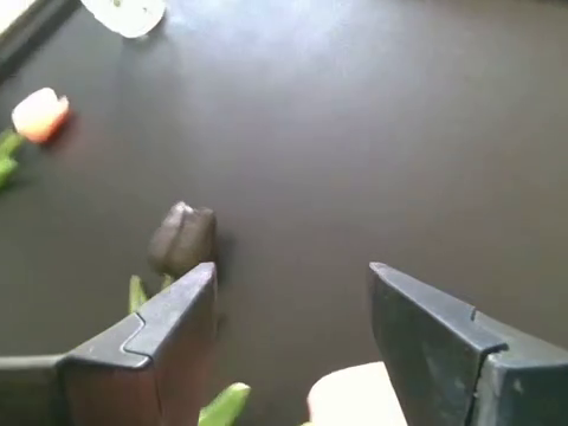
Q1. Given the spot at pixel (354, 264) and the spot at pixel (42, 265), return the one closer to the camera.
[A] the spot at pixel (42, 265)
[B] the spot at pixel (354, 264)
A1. [B] the spot at pixel (354, 264)

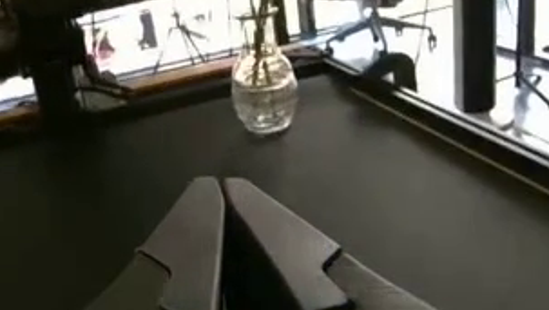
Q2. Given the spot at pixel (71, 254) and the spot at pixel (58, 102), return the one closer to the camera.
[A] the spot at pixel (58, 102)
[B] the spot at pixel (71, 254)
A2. [B] the spot at pixel (71, 254)

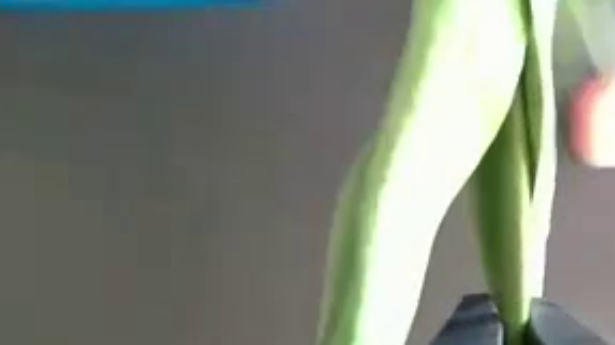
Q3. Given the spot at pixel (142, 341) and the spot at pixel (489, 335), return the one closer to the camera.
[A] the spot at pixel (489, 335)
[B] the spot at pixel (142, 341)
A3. [A] the spot at pixel (489, 335)

